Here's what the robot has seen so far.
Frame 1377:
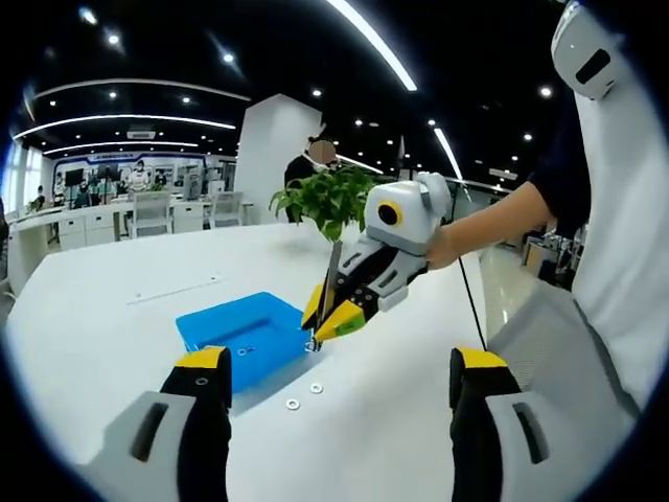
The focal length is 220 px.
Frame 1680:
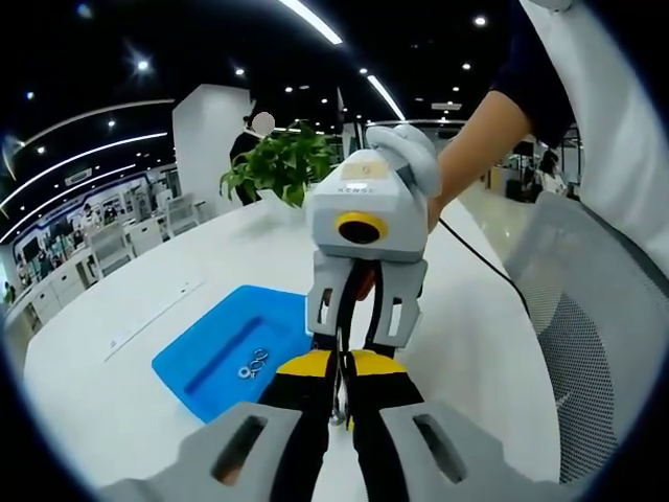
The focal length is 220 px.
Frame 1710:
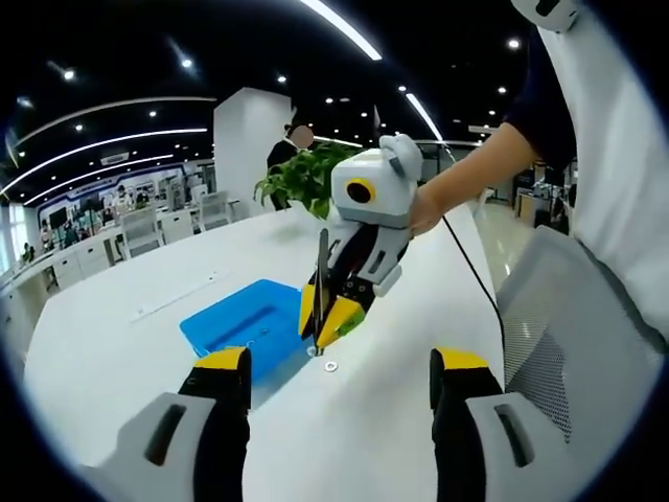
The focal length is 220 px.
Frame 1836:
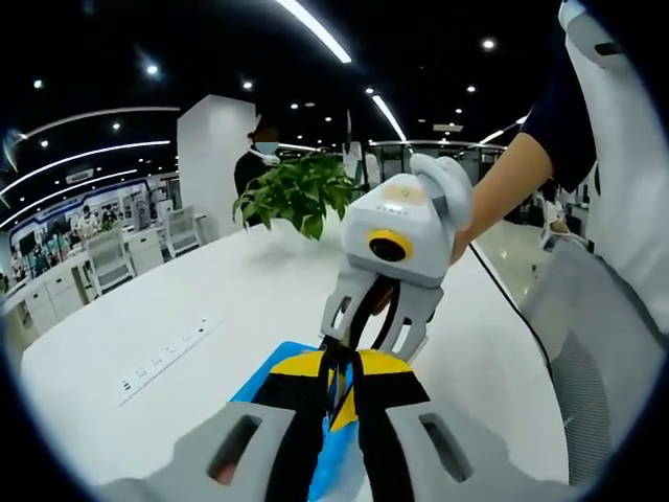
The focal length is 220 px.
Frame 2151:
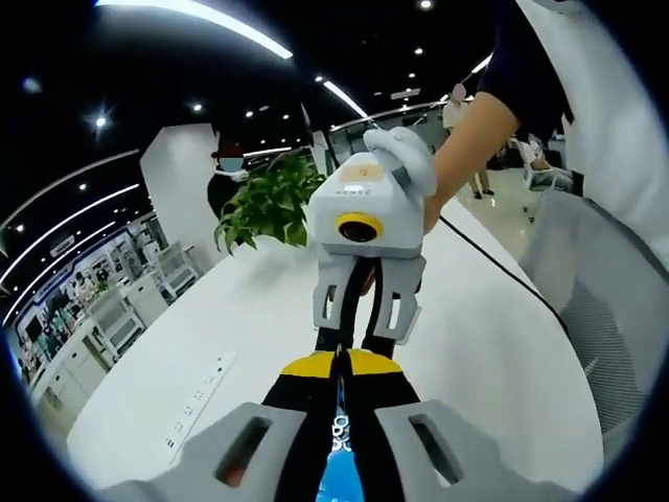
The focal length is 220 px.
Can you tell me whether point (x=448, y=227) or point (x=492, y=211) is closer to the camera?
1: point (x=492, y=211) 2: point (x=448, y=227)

2

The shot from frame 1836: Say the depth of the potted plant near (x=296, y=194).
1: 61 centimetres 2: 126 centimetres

1

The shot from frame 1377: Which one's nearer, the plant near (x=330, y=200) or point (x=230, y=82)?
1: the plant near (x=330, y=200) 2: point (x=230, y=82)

1

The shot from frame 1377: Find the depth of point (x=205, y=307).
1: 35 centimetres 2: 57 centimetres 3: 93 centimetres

1

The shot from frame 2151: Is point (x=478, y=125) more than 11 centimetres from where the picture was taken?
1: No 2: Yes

2

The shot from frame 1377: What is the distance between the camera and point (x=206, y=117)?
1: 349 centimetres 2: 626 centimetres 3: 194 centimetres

1

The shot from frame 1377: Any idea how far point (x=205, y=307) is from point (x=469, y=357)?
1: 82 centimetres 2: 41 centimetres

2

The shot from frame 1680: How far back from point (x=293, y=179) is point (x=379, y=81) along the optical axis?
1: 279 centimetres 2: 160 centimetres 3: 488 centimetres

1

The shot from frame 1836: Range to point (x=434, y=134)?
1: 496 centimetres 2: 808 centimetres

1

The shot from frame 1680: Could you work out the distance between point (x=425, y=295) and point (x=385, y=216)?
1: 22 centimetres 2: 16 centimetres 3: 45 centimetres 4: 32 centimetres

1

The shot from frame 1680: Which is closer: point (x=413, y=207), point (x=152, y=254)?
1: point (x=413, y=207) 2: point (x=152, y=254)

1

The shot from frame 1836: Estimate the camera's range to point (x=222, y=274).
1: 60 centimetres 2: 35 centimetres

1

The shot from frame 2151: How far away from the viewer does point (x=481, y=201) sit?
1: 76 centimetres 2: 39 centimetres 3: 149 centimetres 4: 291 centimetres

4

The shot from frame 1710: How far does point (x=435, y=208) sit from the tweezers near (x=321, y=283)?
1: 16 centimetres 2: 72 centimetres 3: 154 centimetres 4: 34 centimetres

1

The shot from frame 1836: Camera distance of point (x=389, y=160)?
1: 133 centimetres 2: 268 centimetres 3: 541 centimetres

3

